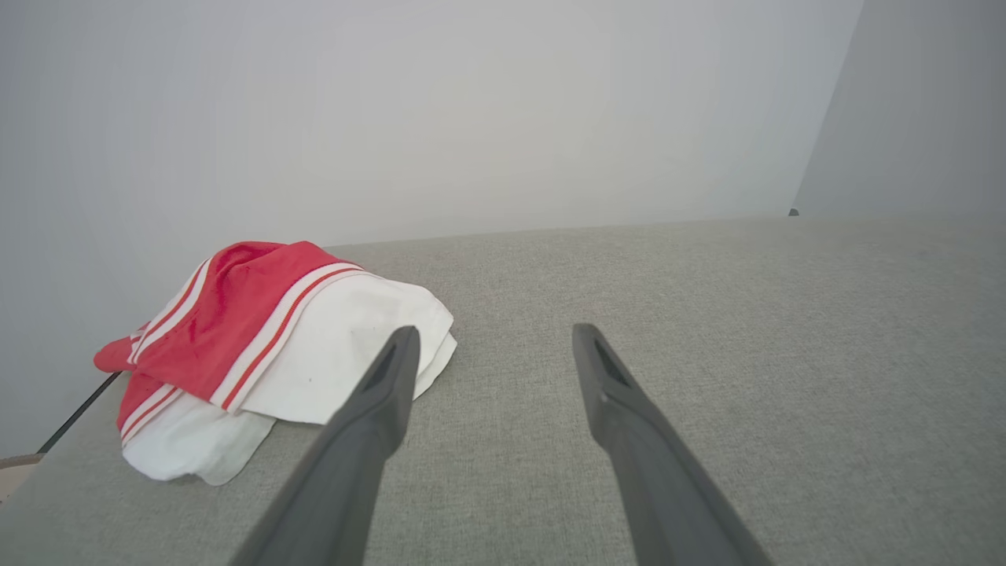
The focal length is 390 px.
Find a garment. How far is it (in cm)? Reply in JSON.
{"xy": [253, 354], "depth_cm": 22.5}
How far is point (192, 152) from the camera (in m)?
0.534
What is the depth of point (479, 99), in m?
0.527
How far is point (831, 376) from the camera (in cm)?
22.9
